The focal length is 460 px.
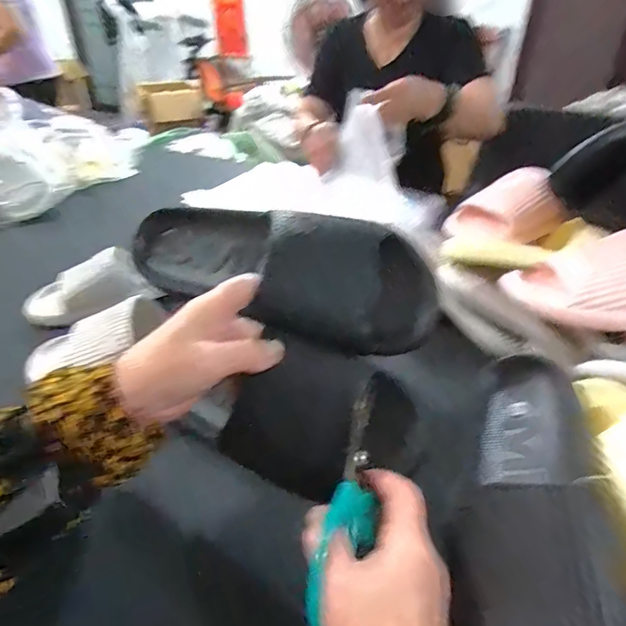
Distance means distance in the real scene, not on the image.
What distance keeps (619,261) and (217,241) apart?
398 millimetres

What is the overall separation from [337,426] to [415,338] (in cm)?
9.2

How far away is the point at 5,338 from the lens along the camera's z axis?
2.885ft

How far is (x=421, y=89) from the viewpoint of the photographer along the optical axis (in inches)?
31.73

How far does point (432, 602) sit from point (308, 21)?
2.54 m

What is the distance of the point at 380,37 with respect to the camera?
110.7 centimetres

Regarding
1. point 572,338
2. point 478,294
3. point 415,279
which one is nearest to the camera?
point 415,279

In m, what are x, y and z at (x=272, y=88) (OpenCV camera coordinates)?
(-0.236, -1.303, 2.647)

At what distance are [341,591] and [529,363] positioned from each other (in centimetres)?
26.1

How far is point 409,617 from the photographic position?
0.24 meters

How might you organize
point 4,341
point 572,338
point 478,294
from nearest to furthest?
point 572,338
point 478,294
point 4,341

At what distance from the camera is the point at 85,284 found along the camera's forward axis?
2.034ft

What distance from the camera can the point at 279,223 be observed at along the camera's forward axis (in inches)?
14.16

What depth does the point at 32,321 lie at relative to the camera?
2.007 ft

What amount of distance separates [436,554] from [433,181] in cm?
123.2

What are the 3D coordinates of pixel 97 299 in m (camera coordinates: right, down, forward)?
(-0.289, -0.018, 0.609)

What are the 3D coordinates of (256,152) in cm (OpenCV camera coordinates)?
(-24.2, -68.3, 194.5)

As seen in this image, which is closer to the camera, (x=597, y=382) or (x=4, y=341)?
(x=597, y=382)

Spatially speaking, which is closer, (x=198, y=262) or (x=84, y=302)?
(x=198, y=262)

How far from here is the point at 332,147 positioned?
3.225ft

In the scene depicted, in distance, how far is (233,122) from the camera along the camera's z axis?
263.3 cm

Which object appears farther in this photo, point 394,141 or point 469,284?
point 394,141

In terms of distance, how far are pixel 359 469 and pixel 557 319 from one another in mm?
269
